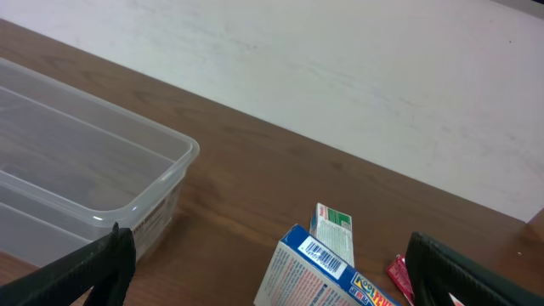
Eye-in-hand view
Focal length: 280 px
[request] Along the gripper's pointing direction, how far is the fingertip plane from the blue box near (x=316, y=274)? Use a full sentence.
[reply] The along-axis distance from the fingertips to the blue box near (x=316, y=274) works out to 6.7 cm.
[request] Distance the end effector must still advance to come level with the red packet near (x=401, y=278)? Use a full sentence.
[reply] Measured along the approach axis, the fingertips are short of the red packet near (x=401, y=278) by 16.6 cm.
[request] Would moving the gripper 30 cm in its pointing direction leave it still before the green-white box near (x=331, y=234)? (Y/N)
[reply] N
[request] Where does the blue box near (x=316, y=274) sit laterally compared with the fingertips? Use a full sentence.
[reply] Compared with the fingertips, the blue box near (x=316, y=274) sits off to the side by 3.2 cm to the right.
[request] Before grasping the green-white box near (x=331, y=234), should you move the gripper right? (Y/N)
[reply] Y
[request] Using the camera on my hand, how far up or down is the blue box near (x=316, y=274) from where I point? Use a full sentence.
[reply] According to the wrist camera, the blue box near (x=316, y=274) sits relative to the claw's center line at 8.5 cm down.
